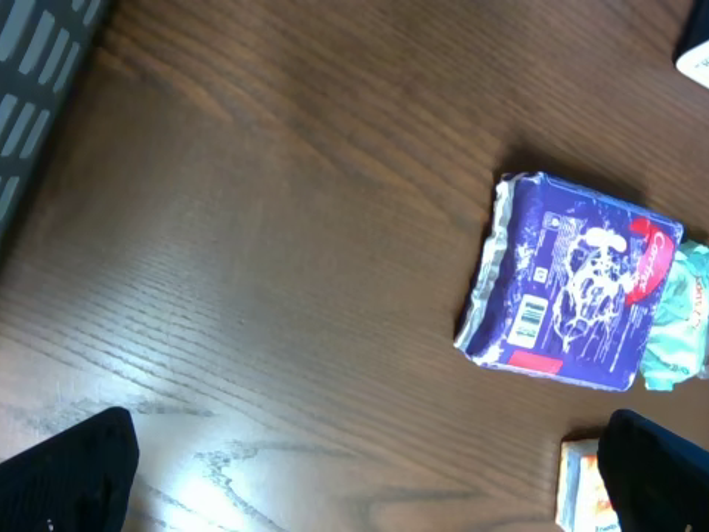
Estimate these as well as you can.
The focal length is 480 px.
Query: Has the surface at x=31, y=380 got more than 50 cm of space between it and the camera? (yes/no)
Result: no
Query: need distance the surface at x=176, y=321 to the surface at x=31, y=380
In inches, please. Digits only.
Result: 3.7
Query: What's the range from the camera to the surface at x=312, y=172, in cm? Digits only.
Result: 31.8
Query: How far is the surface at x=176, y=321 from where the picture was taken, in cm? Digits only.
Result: 31.3
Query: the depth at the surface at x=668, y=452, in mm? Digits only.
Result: 73
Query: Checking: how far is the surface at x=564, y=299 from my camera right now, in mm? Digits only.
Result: 301
